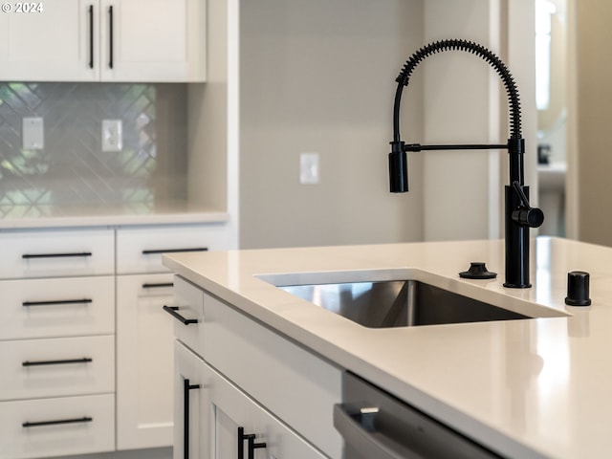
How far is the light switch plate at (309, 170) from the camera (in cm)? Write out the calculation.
Opposite edges: (309, 152), (309, 184)
Actual size ≈ 13.0 cm
Apparent size = 184 - 152 = 32 px
Focal length ≈ 890 px
Distance from the camera = focal length · actual size / apparent size = 890 · 13.0 / 32 = 361.6 cm
